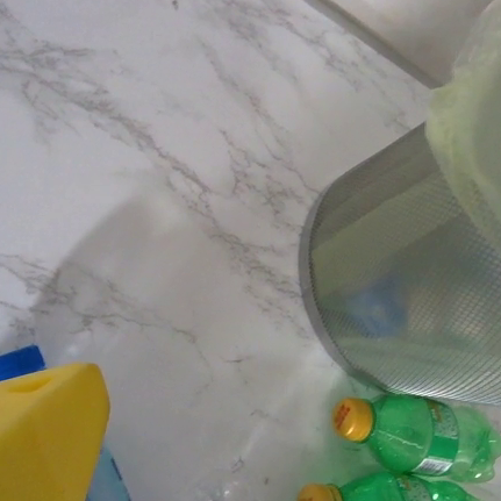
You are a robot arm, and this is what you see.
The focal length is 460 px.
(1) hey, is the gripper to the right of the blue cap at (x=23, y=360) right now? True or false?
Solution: true
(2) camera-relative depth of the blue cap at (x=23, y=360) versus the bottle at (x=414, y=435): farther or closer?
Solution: closer
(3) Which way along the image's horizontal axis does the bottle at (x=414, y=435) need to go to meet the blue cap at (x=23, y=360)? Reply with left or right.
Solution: left
